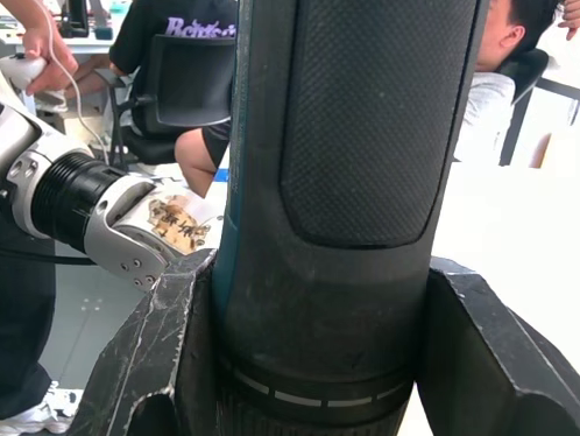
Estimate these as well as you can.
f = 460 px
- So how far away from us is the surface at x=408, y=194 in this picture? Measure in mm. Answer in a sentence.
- The surface at x=408, y=194 has a depth from the camera of 66 millimeters.
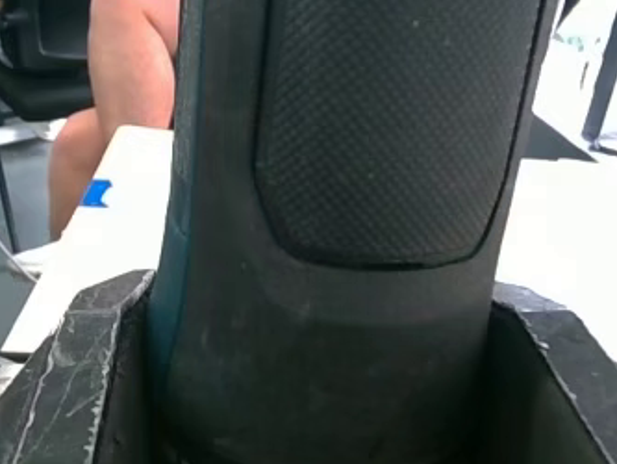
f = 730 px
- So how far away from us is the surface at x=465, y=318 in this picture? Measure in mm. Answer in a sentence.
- The surface at x=465, y=318 has a depth from the camera of 74 millimeters.
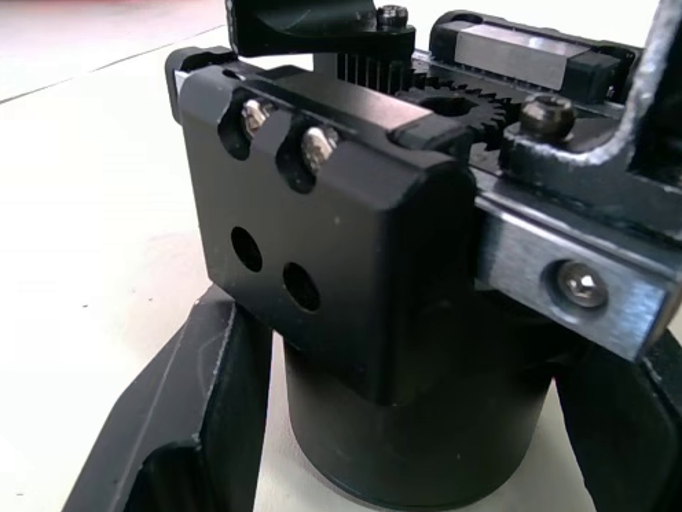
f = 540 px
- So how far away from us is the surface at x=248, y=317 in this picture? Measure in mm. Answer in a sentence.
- The surface at x=248, y=317 has a depth from the camera of 75 millimeters.
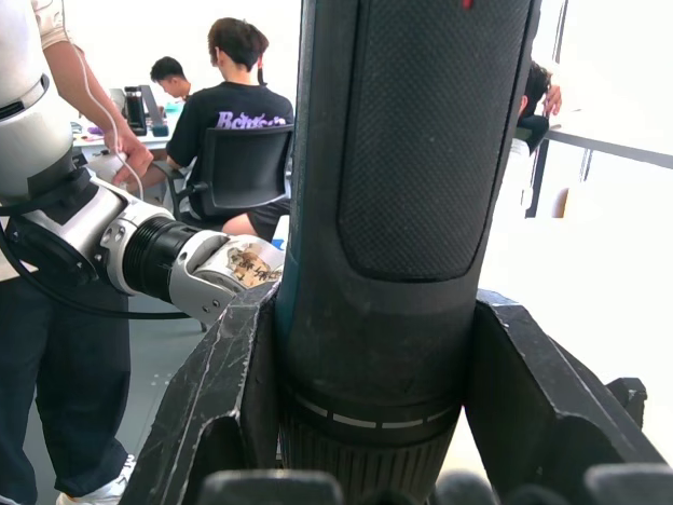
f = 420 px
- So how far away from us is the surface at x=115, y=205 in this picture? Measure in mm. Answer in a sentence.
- The surface at x=115, y=205 has a depth from the camera of 288 millimeters.
